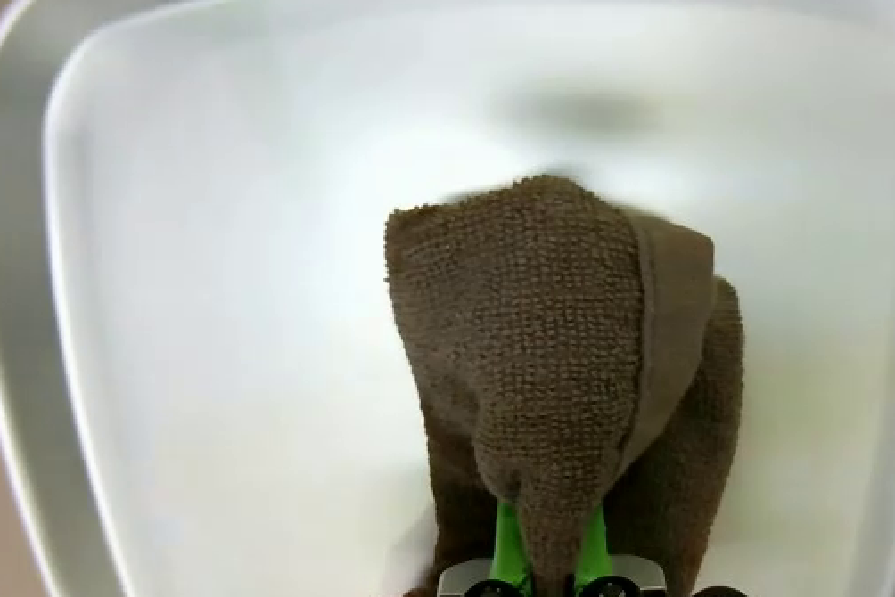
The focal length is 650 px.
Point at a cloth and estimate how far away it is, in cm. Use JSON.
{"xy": [562, 373], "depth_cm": 11.7}
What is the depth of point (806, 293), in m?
0.157
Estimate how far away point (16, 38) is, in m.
0.133
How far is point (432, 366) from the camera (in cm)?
13.0
